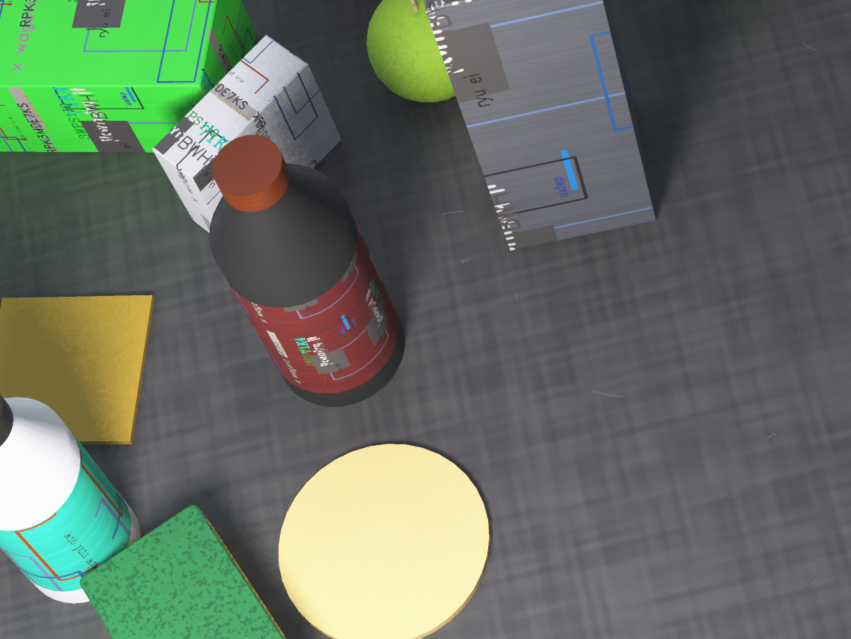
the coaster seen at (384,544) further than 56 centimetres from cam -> Yep
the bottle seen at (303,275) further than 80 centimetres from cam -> Yep
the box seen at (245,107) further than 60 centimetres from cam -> Yep
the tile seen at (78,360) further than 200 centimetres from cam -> Nope
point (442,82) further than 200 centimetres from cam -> Nope
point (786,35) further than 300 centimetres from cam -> Nope
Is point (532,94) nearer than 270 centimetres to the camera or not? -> Yep
